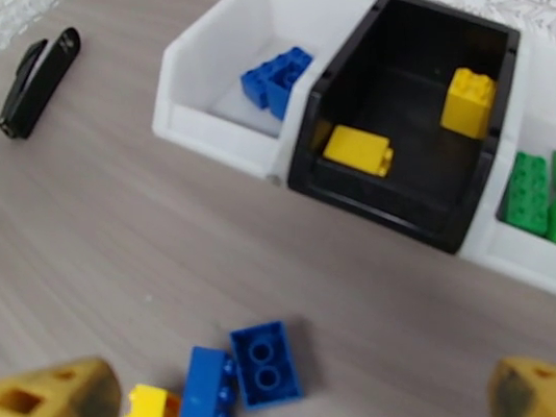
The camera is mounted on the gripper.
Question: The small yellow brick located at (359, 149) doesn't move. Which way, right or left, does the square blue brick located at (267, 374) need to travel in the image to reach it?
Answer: Right.

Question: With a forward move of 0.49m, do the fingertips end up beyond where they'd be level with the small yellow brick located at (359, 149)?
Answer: Yep.

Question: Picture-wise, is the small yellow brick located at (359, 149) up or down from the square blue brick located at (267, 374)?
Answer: Up.

